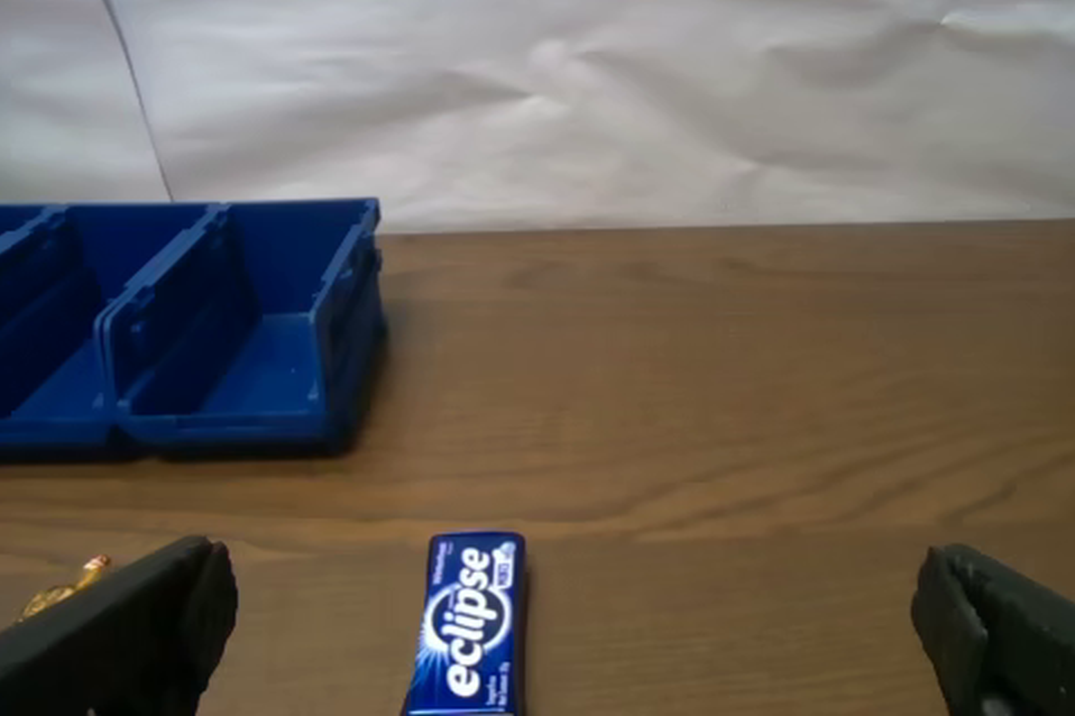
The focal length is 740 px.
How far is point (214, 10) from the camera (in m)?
0.506
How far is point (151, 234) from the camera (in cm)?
46.0
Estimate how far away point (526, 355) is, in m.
0.455
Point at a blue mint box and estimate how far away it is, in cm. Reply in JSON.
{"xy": [474, 616], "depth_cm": 26.4}
